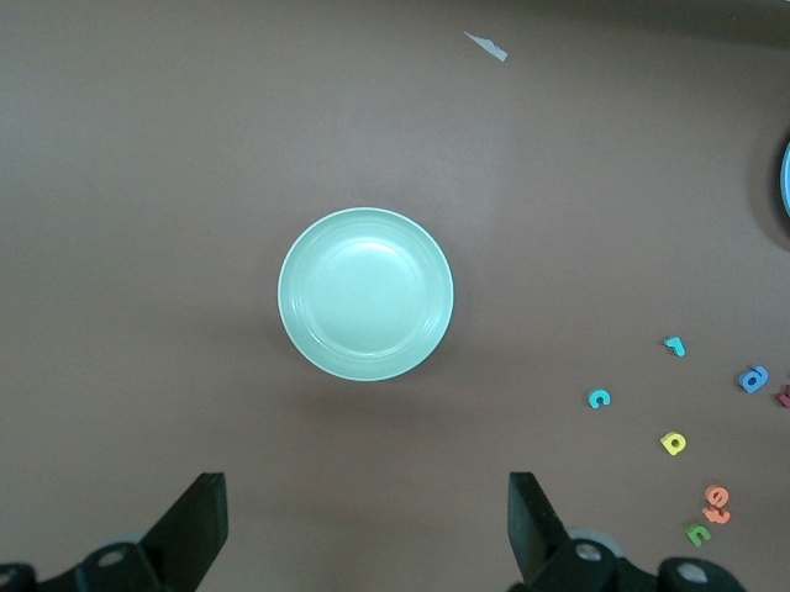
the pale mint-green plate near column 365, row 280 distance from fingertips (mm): 404
